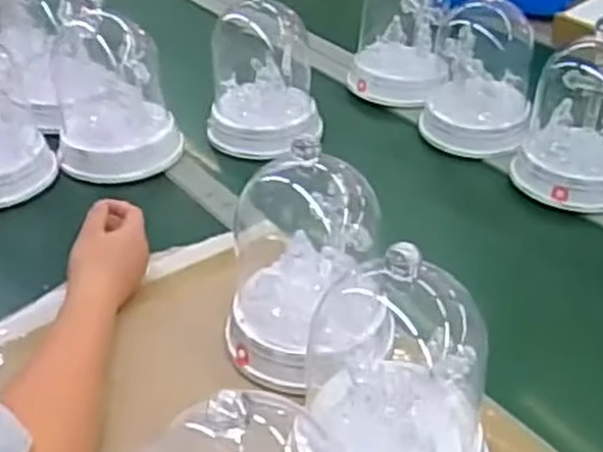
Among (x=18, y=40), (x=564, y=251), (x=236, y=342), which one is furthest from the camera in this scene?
(x=18, y=40)

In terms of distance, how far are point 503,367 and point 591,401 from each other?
0.134 meters

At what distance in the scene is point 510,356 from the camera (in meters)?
1.093

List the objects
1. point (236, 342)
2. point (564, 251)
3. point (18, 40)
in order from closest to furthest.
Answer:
point (236, 342)
point (564, 251)
point (18, 40)

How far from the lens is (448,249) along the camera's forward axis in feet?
3.623

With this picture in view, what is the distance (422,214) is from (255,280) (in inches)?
18.38

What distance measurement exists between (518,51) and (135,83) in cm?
50.3

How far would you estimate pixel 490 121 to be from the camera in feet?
3.339

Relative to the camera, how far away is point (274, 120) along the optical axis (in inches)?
40.45

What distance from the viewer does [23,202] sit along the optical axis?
940mm

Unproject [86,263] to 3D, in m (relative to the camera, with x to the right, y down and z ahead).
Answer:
(-0.197, 0.035, 0.724)

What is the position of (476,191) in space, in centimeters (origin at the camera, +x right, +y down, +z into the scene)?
(23.9, -4.7, 103.5)

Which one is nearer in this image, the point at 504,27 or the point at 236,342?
the point at 236,342

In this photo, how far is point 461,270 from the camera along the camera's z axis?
109.8cm

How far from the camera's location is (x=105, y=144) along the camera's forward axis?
98.0 cm

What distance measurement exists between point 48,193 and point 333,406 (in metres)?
0.551

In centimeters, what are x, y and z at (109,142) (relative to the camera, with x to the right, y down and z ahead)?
(-24.1, -10.6, 99.1)

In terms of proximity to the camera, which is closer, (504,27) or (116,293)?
(116,293)

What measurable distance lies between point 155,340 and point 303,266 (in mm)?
155

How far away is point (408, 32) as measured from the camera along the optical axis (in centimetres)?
116.6

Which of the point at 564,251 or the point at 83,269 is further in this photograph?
the point at 564,251

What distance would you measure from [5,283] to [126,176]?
205 millimetres

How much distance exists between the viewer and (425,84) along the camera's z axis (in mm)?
1069
